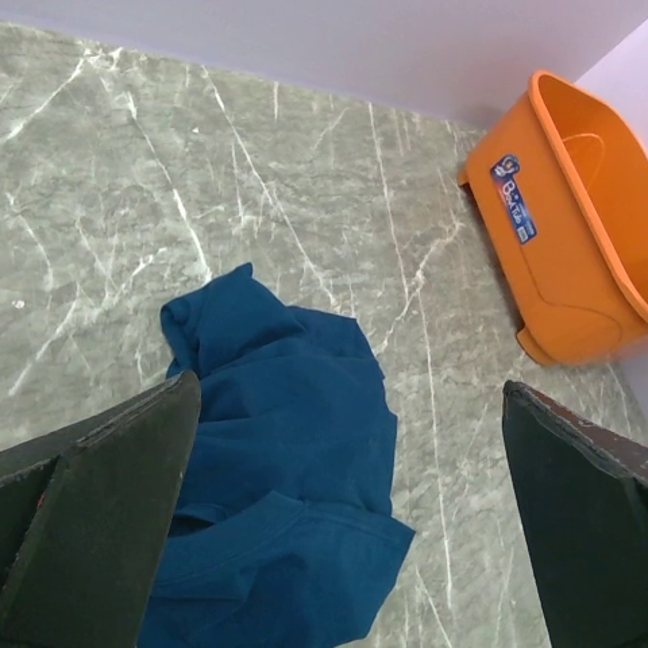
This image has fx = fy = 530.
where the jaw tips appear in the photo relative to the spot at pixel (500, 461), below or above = above
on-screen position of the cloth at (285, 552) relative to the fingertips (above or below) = below
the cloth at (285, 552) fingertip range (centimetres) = 20.6
